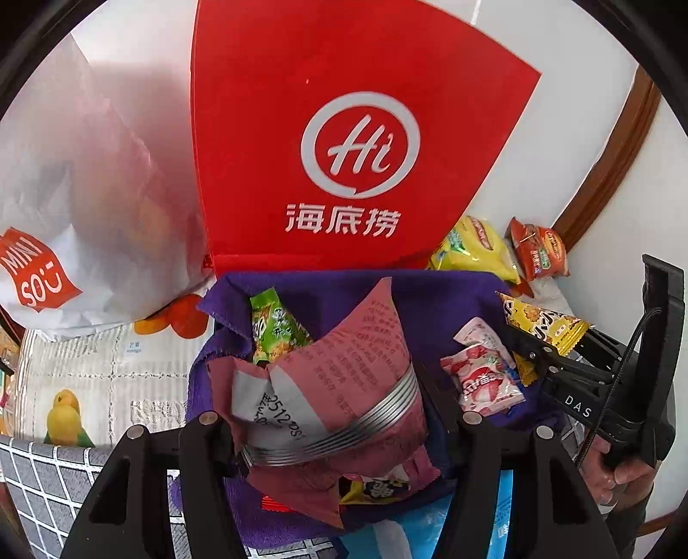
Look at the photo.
<question>Need to know the nearer one: point x=438, y=288 or point x=390, y=189.
A. point x=390, y=189
B. point x=438, y=288</question>
<answer>A</answer>
<question>Which one is more distant from the lens: point x=185, y=153 or point x=415, y=477?
A. point x=415, y=477
B. point x=185, y=153</question>
<answer>B</answer>
<question>depth from camera for point x=160, y=402
A. 7 inches
B. 3 inches</question>
<answer>A</answer>
<question>Point x=235, y=90 and point x=337, y=393: distance?
A. 13 inches
B. 3 inches
C. 6 inches</question>
<answer>C</answer>
<question>Give me the depth of point x=337, y=393.
A. 3 inches
B. 5 inches</question>
<answer>A</answer>
<question>Report the depth value at point x=235, y=90.
A. 3 inches
B. 4 inches
C. 2 inches</question>
<answer>B</answer>
